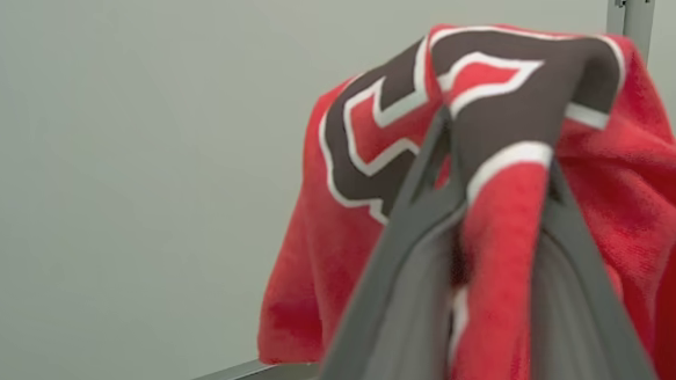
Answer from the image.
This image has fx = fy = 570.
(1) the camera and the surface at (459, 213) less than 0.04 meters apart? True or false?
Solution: false
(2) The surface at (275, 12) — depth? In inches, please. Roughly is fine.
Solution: 23 inches
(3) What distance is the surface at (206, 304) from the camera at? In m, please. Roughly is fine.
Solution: 0.72 meters
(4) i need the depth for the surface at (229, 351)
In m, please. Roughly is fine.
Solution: 0.77 meters
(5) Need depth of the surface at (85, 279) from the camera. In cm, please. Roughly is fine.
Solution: 67 centimeters
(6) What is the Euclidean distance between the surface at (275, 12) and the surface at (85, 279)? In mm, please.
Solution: 341 millimeters
